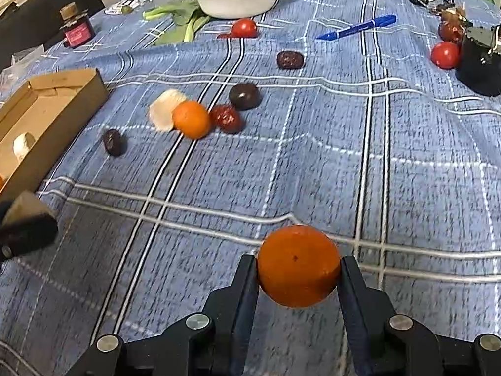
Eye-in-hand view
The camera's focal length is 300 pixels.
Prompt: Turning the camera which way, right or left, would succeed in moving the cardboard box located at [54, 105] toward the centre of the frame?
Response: left

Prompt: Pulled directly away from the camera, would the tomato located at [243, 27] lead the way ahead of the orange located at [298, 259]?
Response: yes

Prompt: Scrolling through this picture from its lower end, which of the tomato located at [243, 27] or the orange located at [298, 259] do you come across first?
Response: the orange

